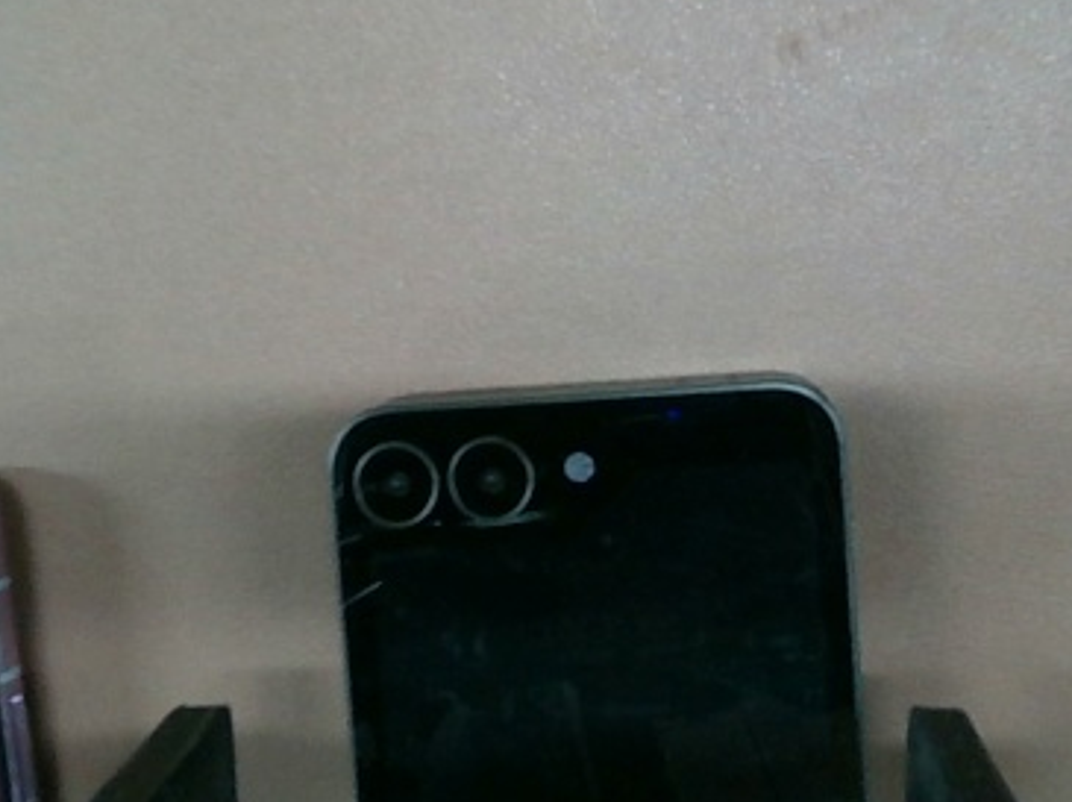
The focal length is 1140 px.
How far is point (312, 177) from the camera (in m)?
0.169
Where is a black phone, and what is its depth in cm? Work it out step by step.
Position in the image: (597, 577)
Edge pixels: (350, 695), (855, 665)
Apparent span = sqrt((855 - 350)^2 + (695 - 665)^2) = 506 px
Actual span ≈ 6.9 cm
Distance = focal length * actual span / apparent span = 1140 * 6.9 / 506 = 15.5 cm
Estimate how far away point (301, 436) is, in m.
0.171
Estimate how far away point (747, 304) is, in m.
0.167
